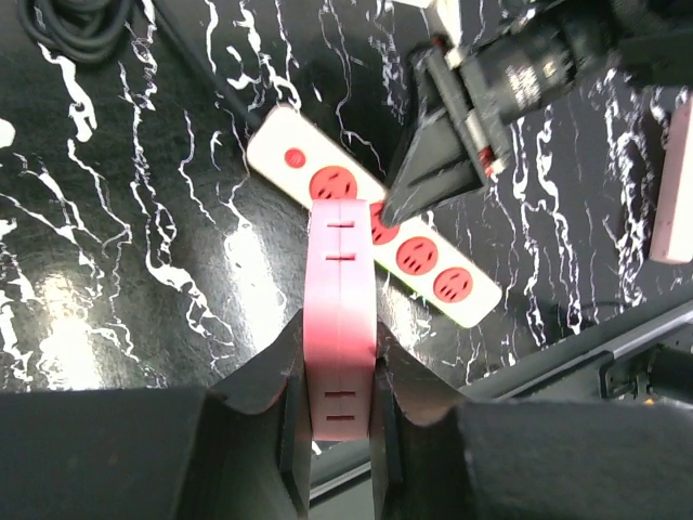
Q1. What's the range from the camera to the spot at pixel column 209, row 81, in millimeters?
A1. 304 millimeters.

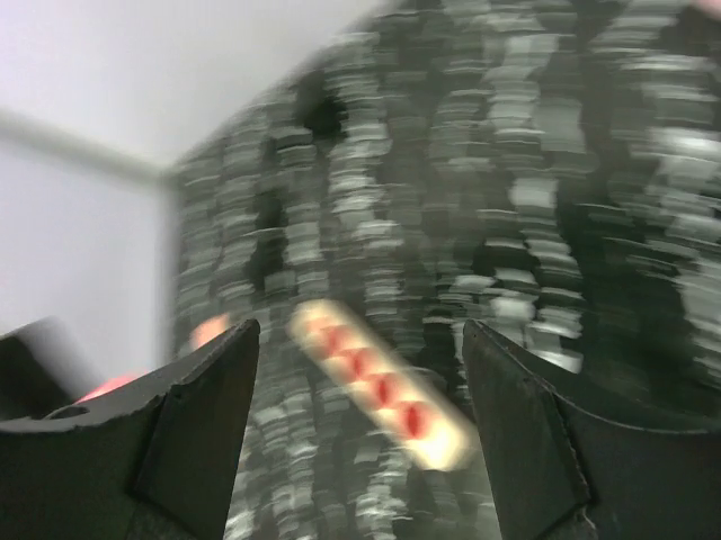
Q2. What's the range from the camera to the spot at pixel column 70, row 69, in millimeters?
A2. 675 millimeters.

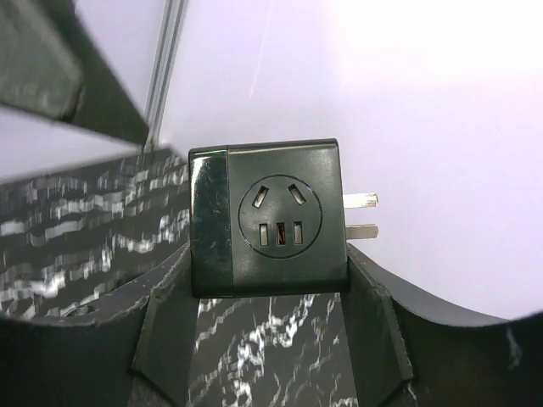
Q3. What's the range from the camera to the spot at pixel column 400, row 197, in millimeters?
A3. 572 millimeters.

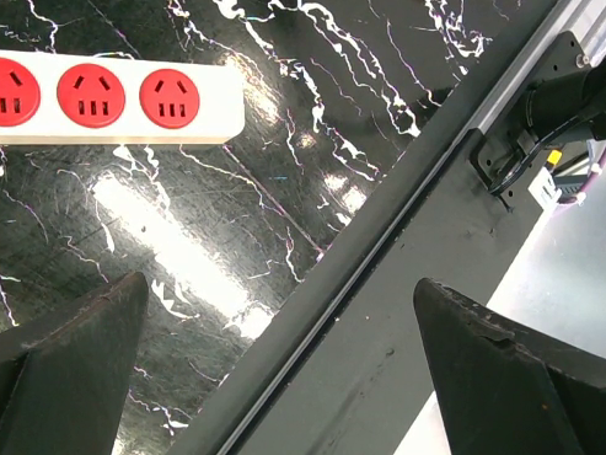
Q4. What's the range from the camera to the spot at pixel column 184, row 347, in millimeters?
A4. 323 millimeters.

